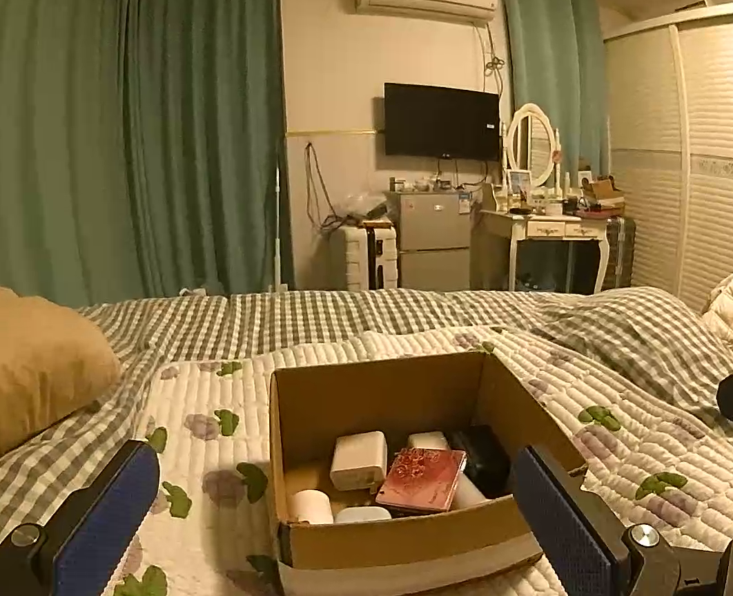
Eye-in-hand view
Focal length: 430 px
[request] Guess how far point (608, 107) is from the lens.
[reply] around 253.4 cm
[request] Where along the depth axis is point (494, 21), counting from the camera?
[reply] around 232.8 cm
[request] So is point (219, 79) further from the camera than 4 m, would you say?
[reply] no
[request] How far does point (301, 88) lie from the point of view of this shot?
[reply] around 224.3 cm
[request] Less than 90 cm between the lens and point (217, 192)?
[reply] no
